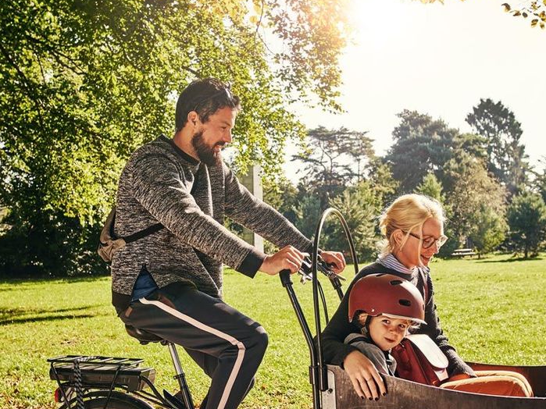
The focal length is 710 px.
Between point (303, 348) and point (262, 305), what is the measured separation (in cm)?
599

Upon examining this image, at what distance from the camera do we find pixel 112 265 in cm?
323

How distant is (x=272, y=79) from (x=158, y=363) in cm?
1111

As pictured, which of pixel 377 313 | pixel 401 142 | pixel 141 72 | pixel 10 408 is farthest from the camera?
pixel 401 142

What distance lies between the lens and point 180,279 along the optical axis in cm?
316

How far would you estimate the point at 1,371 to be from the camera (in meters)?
9.61

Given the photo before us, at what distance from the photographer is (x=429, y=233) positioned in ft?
11.4

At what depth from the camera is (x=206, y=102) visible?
3212mm

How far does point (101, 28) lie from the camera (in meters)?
13.2

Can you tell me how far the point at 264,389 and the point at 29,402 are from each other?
8.47 ft

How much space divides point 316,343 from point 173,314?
2.28 feet

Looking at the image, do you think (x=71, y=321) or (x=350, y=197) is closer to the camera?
(x=71, y=321)

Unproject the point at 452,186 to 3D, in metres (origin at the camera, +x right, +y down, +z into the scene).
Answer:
(15.60, -1.58, 61.20)

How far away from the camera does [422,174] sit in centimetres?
6654

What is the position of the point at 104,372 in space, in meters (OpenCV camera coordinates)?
(-0.82, 0.82, 3.40)

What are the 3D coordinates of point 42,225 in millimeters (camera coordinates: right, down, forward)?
(-9865, 897, 30340)

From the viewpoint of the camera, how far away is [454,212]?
51141 mm

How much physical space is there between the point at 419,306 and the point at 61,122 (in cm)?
1416

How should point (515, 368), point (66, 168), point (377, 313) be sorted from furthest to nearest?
1. point (66, 168)
2. point (515, 368)
3. point (377, 313)

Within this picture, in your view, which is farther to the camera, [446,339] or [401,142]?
[401,142]

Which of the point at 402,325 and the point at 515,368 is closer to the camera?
the point at 402,325

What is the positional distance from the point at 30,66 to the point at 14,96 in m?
0.76

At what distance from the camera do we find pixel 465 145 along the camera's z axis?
6935cm
